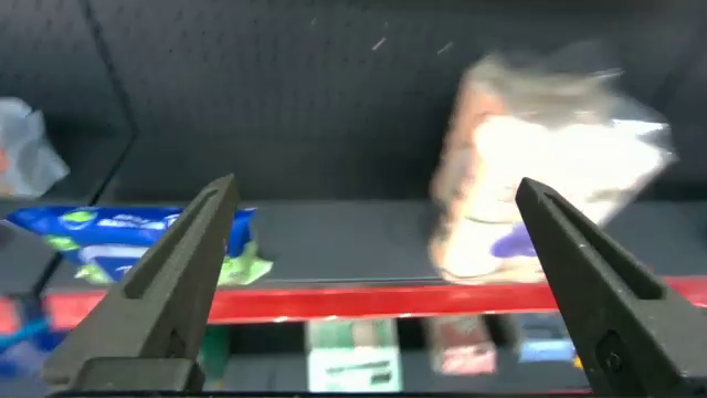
The blue tissue pack @ (134,231) has a depth from the camera of 12.6 inches.
The surface at (241,144) has a depth from the camera of 22.9 inches.
The toilet roll packs @ (540,166) has a depth from the camera of 11.8 inches.
The surface at (111,189) has a depth from the camera of 19.2 inches.
